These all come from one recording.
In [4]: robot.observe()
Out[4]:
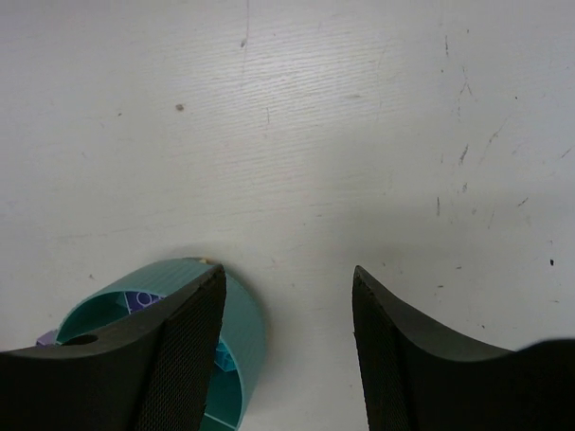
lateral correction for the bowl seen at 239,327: left: 4.1 cm
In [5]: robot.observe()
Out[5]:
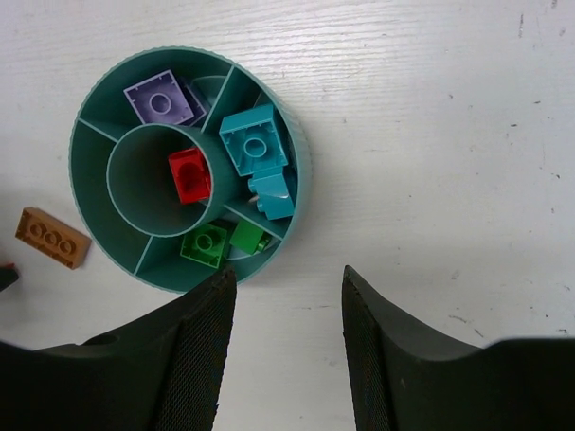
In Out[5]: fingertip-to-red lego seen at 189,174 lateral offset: left: 6.4 cm
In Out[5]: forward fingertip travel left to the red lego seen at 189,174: 8.7 cm
